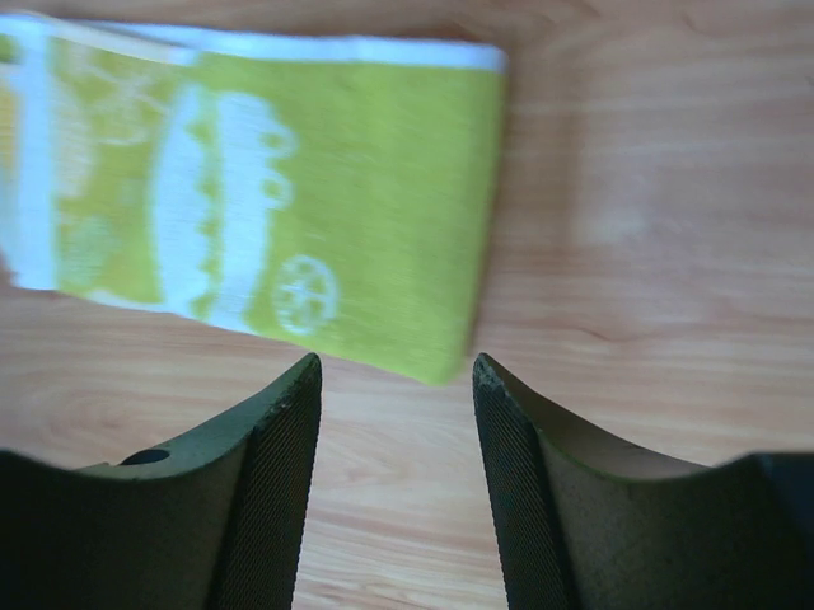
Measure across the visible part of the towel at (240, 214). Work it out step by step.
Actual size ≈ 12.3 cm
Opposite edges: (234, 329), (252, 33)
Size in pixels = sqrt((252 - 234)^2 + (329 - 33)^2) = 297 px
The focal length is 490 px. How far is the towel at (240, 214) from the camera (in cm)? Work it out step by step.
Distance from the camera = focal length * actual size / size in pixels = 490 * 12.3 / 297 = 20.3 cm
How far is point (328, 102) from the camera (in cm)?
18.4
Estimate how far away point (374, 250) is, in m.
0.198
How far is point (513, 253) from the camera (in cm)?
19.5
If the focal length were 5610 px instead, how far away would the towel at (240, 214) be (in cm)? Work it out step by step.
Distance from the camera = focal length * actual size / size in pixels = 5610 * 12.3 / 297 = 232.3 cm
